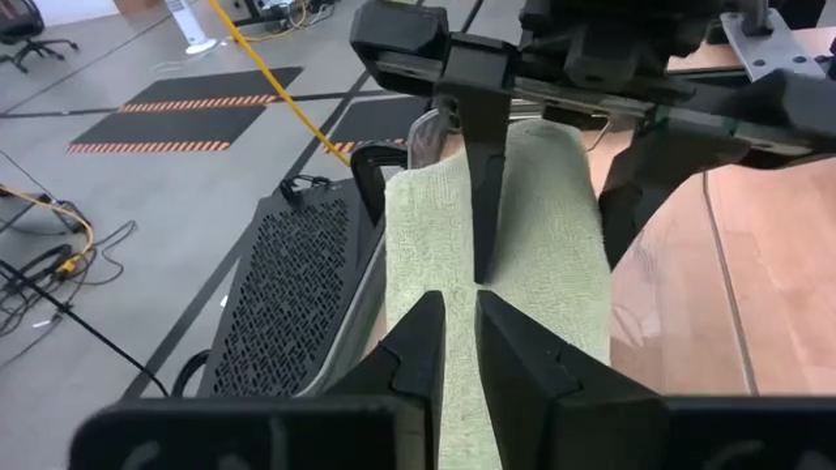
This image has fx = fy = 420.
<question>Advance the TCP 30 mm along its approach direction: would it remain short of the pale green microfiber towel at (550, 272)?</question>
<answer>yes</answer>
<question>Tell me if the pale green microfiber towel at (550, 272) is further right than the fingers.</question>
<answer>yes</answer>
